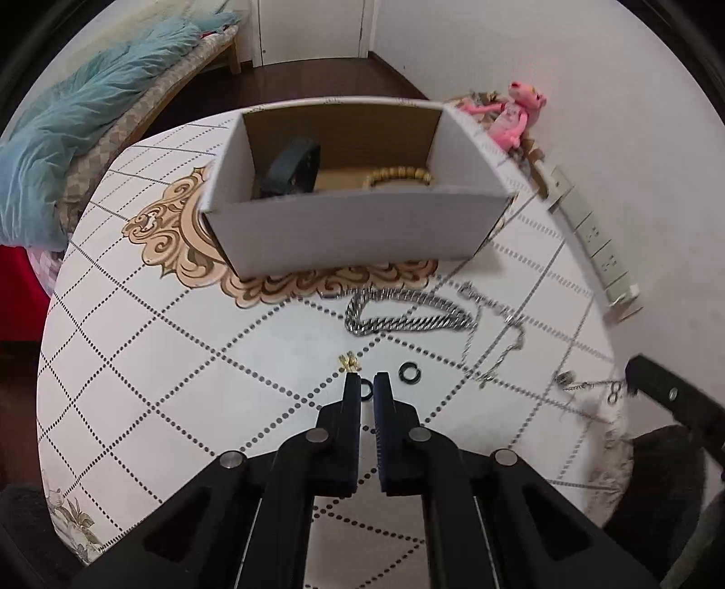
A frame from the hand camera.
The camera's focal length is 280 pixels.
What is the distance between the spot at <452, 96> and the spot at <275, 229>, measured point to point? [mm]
Somewhere around 1270 mm.

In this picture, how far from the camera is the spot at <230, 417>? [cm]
Somewhere near 14.5 cm.

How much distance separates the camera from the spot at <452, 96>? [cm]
The camera is 92.7 cm from the spot at <452, 96>.

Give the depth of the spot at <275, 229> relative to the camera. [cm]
Its depth is about 14.4 cm.

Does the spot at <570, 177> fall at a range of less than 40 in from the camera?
Yes

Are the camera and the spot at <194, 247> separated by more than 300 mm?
No

